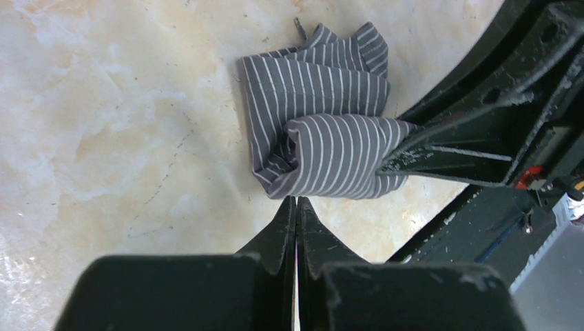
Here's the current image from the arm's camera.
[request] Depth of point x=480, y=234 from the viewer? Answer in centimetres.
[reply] 29.5 cm.
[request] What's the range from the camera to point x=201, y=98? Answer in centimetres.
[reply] Its depth is about 17.6 cm.
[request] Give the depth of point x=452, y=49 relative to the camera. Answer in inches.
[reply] Roughly 10.7 in.
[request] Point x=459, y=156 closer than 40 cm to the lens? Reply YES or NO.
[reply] YES
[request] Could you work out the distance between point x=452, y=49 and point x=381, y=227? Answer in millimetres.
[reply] ~178 mm
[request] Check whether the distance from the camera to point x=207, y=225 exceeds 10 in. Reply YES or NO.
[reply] NO
